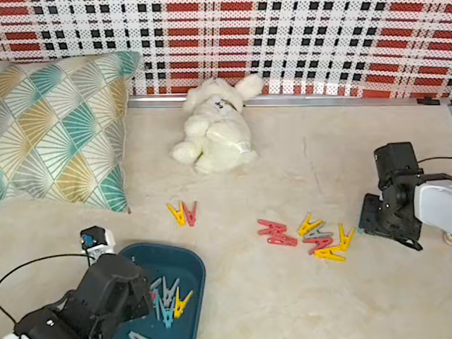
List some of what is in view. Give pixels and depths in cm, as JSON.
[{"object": "white plush toy", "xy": [216, 139], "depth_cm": 104.6}, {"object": "patterned cushion teal yellow", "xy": [39, 129], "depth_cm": 95.8}, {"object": "red clothespin flat", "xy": [277, 231], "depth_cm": 100.5}, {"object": "yellow clothespin in pile", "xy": [324, 252], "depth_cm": 97.1}]
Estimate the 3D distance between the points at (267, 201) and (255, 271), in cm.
15.8
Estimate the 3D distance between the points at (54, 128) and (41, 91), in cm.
10.7
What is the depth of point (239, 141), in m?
1.05
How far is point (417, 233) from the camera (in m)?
0.89
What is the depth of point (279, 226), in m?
1.02
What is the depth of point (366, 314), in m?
0.91
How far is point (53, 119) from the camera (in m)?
0.98
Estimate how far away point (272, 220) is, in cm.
103.3
